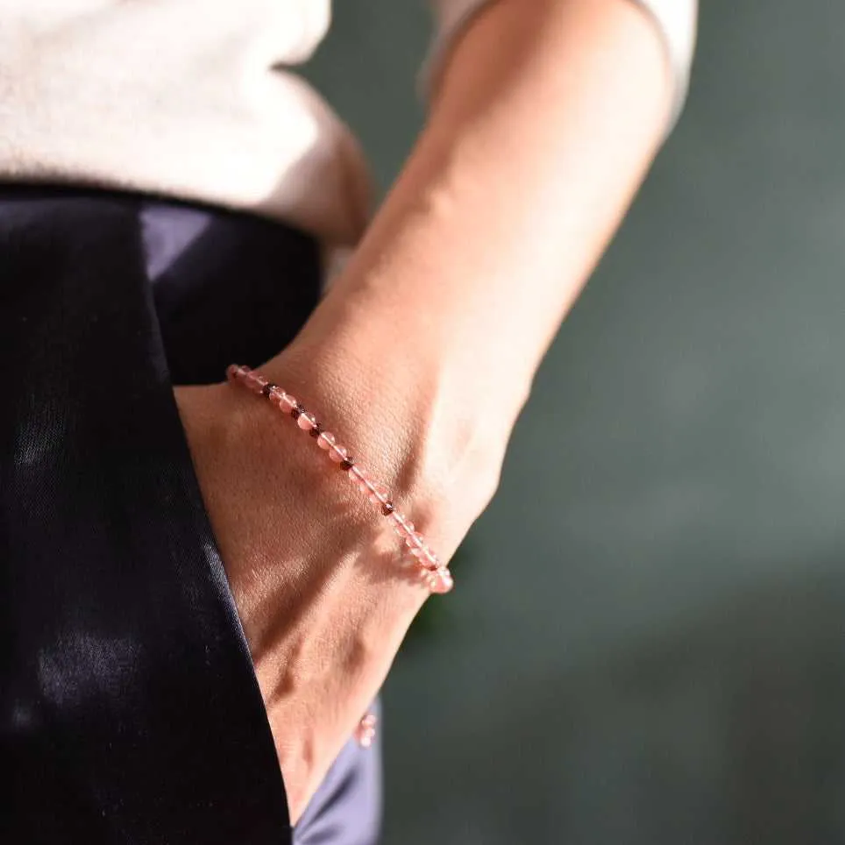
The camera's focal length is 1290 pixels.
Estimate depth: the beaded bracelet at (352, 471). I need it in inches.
10.7 inches
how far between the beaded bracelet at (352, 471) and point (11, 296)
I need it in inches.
3.4 inches
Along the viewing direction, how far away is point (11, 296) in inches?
11.2 inches
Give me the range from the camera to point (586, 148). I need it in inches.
12.1 inches
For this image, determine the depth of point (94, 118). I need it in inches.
11.8 inches
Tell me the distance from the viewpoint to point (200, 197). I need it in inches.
12.5 inches
